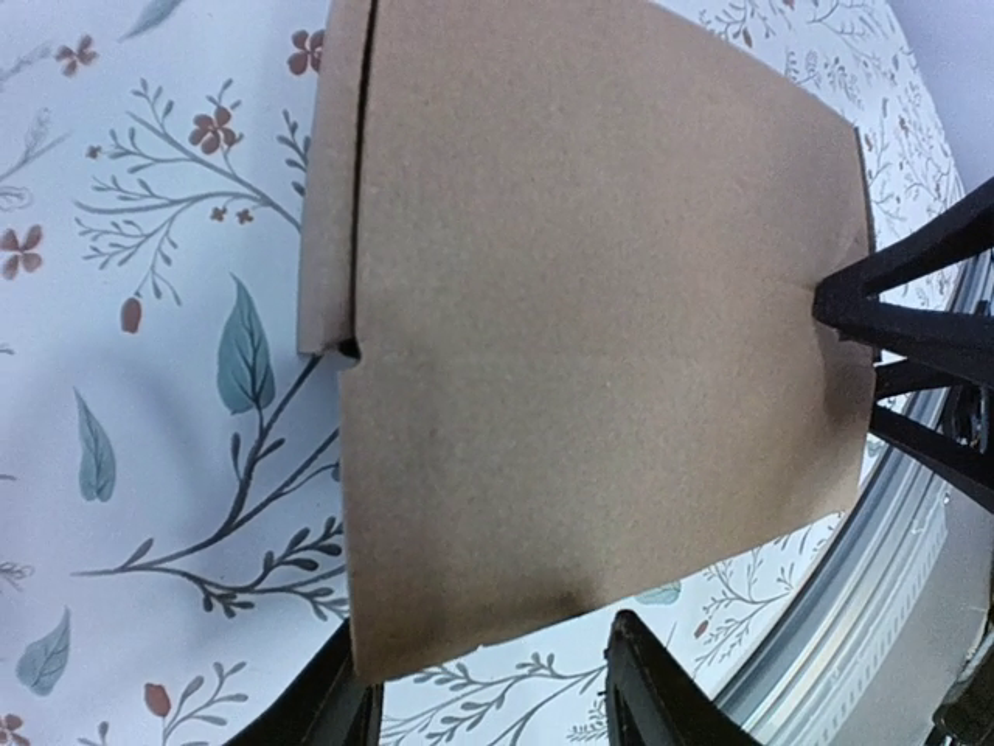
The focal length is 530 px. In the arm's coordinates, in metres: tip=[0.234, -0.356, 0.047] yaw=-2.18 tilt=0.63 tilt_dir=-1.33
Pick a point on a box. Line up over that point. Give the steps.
Box: pixel (606, 311)
Going straight down, the gripper lands at: (492, 636)
Gap right in the picture ≈ 0.023 m
Gap up in the picture ≈ 0.063 m
Picture right, in the arm's axes = (cos(yaw), sin(yaw)) = (cos(-2.18), sin(-2.18)) = (-0.572, -0.820)
Picture up, in the arm's axes = (-sin(yaw), cos(yaw)) = (0.820, -0.572)
Move = gap right × picture right + gap up × picture up = 0.023 × (-0.572, -0.820) + 0.063 × (0.820, -0.572) = (0.039, -0.055) m
New position = tip + move = (0.234, -0.356) + (0.039, -0.055) = (0.273, -0.411) m
Length of the move = √(0.039² + (-0.055)²) = 0.067 m
Already lined up (within 0.02 m)? 0.067 ≥ 0.02, so no
